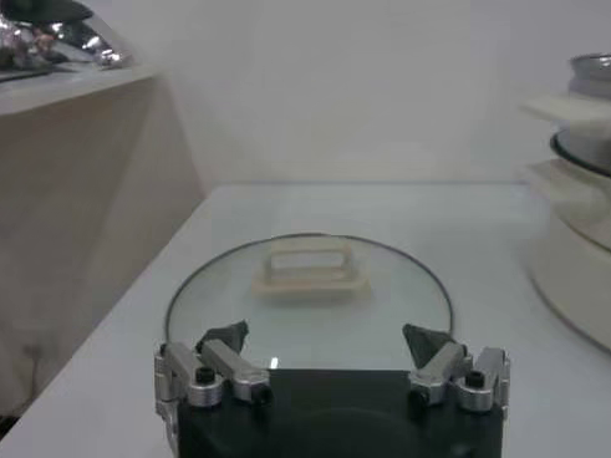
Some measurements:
What's farther from the viewpoint: the spot at (x=517, y=183) or the spot at (x=61, y=31)? Use a full sentence.
=> Out of the spot at (x=517, y=183) and the spot at (x=61, y=31), the one further from the camera is the spot at (x=517, y=183).
Guess how far the spot at (x=101, y=169) is from the lens. Give it in centimetres. Use a full sentence.
=> Measured from the camera, the spot at (x=101, y=169) is 75 cm away.
Which is further off, the spot at (x=563, y=366) or the spot at (x=372, y=237)? Use a full sentence.
=> Between the spot at (x=372, y=237) and the spot at (x=563, y=366), the one that lies farther from the camera is the spot at (x=372, y=237).
In this picture, how far from the camera is the spot at (x=285, y=74), in centimetres? Use a full sentence.
=> Seen from the camera, the spot at (x=285, y=74) lies at a depth of 64 cm.
Checking: how far is the spot at (x=61, y=31) from the spot at (x=285, y=74), in centimetres? Use a full sentence.
=> The Euclidean distance from the spot at (x=61, y=31) to the spot at (x=285, y=74) measures 32 cm.
Can you tell how far the spot at (x=121, y=441) is from the camera, in centimetres? Use a full sentence.
=> Measured from the camera, the spot at (x=121, y=441) is 30 cm away.
need distance the spot at (x=101, y=169) to the spot at (x=121, y=441)
Give it in centimetres. Use a full sentence.
=> A string stretched from the spot at (x=101, y=169) to the spot at (x=121, y=441) would measure 58 cm.
